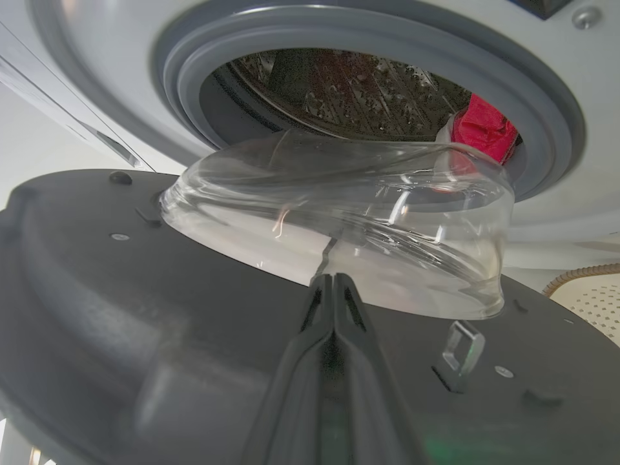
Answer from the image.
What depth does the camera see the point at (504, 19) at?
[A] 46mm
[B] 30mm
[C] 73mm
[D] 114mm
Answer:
D
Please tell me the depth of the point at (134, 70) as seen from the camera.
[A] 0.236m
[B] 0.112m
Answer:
A
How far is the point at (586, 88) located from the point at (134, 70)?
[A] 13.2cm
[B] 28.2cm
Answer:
B
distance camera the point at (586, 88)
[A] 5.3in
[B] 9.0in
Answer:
A
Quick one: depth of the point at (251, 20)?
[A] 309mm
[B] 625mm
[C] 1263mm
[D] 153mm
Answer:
D
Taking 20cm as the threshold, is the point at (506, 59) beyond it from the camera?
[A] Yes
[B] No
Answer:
B
